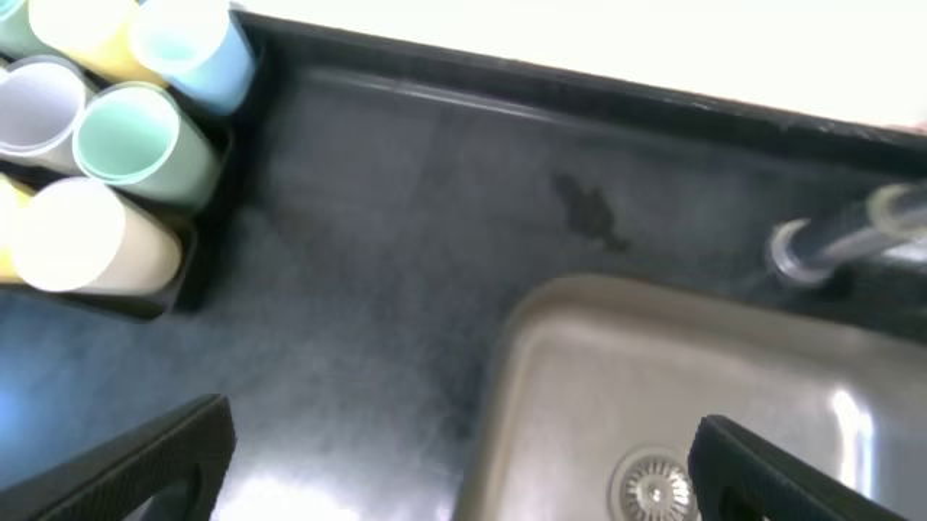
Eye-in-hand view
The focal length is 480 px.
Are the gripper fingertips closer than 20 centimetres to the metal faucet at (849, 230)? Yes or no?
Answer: No.
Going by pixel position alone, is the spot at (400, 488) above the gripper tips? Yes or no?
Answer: No.
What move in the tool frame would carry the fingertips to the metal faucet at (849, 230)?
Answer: Right 25.8 centimetres, down 5.4 centimetres, forward 22.6 centimetres.
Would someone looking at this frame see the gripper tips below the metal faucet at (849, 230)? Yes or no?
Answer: Yes.
